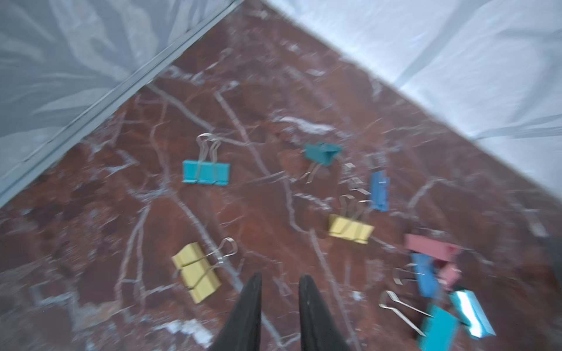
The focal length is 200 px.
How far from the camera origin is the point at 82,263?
0.626 feet

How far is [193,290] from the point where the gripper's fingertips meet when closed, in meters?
0.147

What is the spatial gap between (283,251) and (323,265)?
53mm

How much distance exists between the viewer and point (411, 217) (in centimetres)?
30.2

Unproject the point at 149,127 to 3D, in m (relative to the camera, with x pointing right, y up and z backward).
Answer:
(-0.164, 0.056, -0.249)

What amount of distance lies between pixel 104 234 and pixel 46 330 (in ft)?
0.258

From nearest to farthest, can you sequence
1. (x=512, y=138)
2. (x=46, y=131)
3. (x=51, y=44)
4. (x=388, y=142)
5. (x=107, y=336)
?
(x=107, y=336) < (x=51, y=44) < (x=46, y=131) < (x=388, y=142) < (x=512, y=138)

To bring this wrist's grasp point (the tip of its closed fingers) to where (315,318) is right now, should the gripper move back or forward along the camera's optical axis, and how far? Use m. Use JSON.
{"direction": "back", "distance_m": 0.029}

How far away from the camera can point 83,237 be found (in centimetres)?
19.8

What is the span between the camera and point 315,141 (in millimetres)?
305

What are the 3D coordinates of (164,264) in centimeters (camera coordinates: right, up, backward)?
(-12.1, -8.9, -20.7)

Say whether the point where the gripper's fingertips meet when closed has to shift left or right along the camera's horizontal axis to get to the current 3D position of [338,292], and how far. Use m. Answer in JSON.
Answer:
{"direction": "right", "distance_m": 0.071}

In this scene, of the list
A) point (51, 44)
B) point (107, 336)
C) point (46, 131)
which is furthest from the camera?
point (46, 131)

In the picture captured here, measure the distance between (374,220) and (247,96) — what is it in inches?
10.04

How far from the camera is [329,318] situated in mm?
67

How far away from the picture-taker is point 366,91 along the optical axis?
0.370 metres

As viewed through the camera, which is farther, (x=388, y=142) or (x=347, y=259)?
(x=388, y=142)

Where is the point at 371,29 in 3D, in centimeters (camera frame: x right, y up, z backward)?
(17.5, 25.7, -37.4)

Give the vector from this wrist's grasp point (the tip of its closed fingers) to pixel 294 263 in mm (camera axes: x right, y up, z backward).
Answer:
(18, -50, -143)

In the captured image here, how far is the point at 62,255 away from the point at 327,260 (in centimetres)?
27.7

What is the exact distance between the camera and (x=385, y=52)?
39.2 centimetres

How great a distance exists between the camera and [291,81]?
33.4cm

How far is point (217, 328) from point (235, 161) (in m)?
0.174

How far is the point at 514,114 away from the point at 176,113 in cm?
58.8

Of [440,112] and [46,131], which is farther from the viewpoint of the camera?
[440,112]

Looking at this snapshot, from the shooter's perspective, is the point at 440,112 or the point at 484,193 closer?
the point at 484,193

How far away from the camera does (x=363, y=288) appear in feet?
0.814
